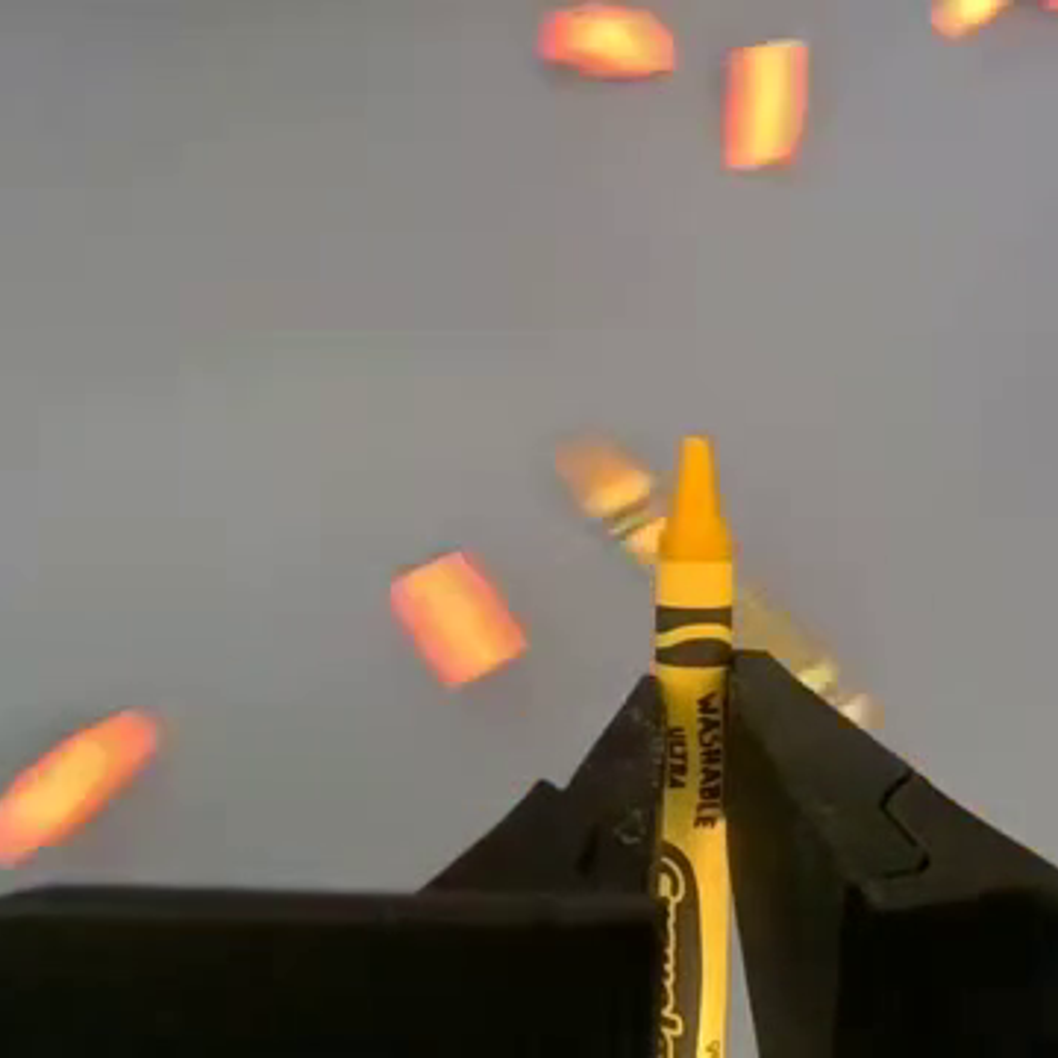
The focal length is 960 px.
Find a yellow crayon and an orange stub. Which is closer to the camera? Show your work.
Yellow crayon: at (703, 1000), depth ≈ 9.3 cm
Orange stub: at (80, 774), depth ≈ 17.5 cm
Comparison: 9.3 < 17.5
Closer to the camera: yellow crayon
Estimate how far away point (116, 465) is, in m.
0.182
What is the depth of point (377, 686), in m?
0.194
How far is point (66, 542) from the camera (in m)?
0.179
